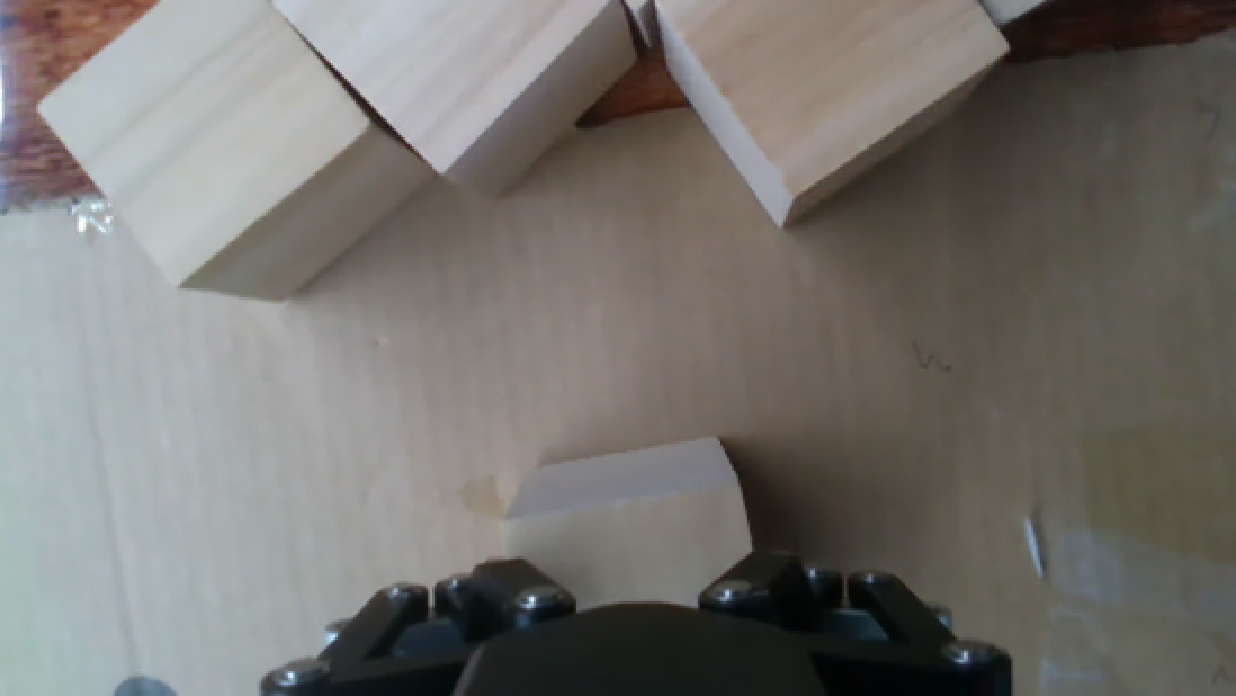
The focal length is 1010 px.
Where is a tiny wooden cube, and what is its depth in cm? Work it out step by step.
Position in the image: (235, 154)
Edges: (132, 25), (330, 261)
Apparent size = sqrt((330 - 132)^2 + (261 - 25)^2) = 308 px
Real size: about 7.9 cm
Distance from the camera = focal length * real size / apparent size = 1010 * 7.9 / 308 = 25.9 cm
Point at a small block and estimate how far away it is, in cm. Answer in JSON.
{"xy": [451, 5], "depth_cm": 24.2}
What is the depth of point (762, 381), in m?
0.30
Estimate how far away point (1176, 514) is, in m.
0.30
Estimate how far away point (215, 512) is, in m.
0.31
